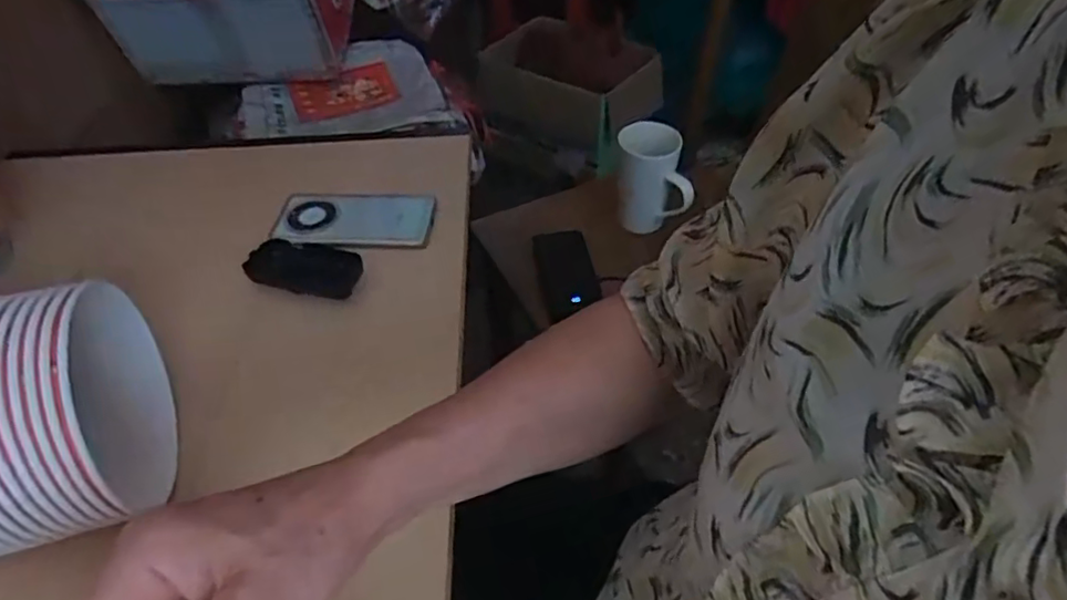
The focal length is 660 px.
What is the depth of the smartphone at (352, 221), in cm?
70.0
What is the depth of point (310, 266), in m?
0.632
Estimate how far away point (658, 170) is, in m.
0.916
